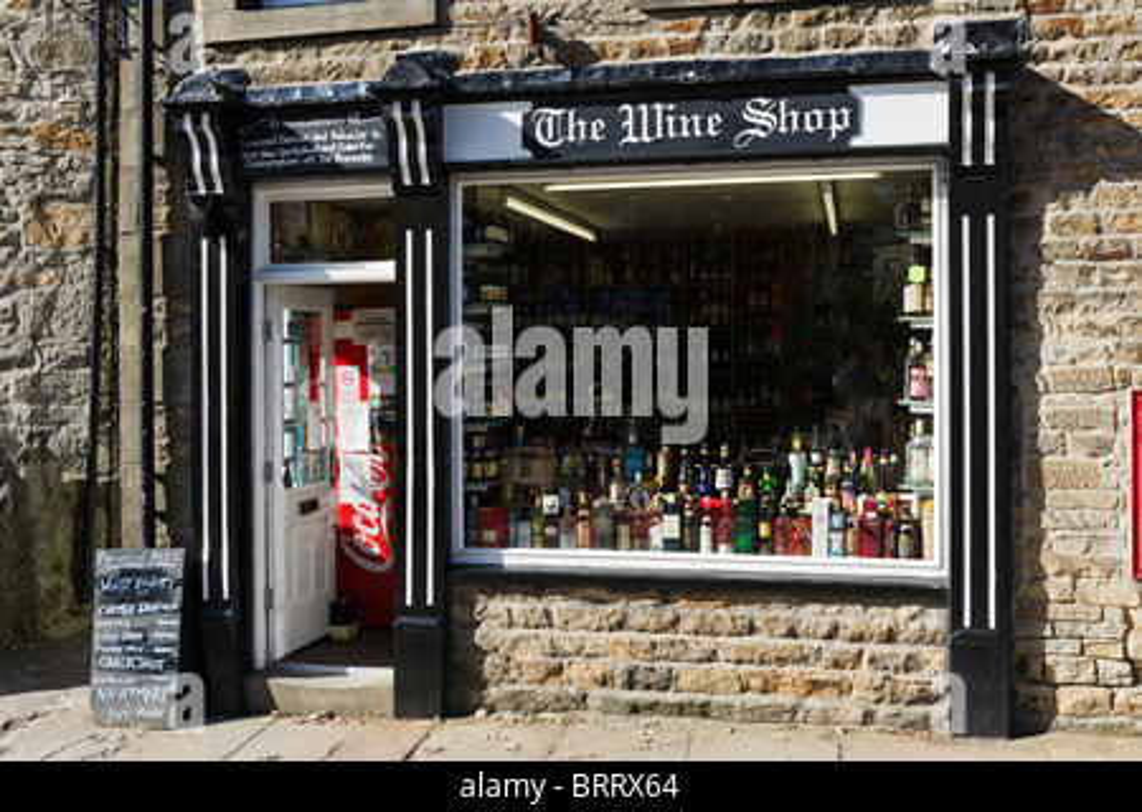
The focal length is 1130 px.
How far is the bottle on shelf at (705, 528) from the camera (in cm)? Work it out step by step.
Edges: (706, 496), (706, 554)
Physical size ~ 34.4 cm
Size in pixels = 554 - 496 = 58 px
Depth = focal length * physical size / size in pixels = 1130 * 34.4 / 58 = 670.2 cm
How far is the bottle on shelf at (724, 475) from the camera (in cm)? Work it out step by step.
Edges: (724, 443), (724, 500)
Physical size ~ 34.6 cm
Size in pixels = 500 - 443 = 57 px
Depth = focal length * physical size / size in pixels = 1130 * 34.6 / 57 = 685.9 cm
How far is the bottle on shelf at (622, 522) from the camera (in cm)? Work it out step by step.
Edges: (622, 499), (623, 550)
Physical size ~ 31.1 cm
Size in pixels = sqrt((623 - 622)**2 + (550 - 499)**2) = 51 px
Depth = focal length * physical size / size in pixels = 1130 * 31.1 / 51 = 689.1 cm
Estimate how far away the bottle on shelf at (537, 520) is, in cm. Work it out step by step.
Edges: (537, 493), (537, 548)
Physical size ~ 33.2 cm
Size in pixels = 548 - 493 = 55 px
Depth = focal length * physical size / size in pixels = 1130 * 33.2 / 55 = 682.1 cm
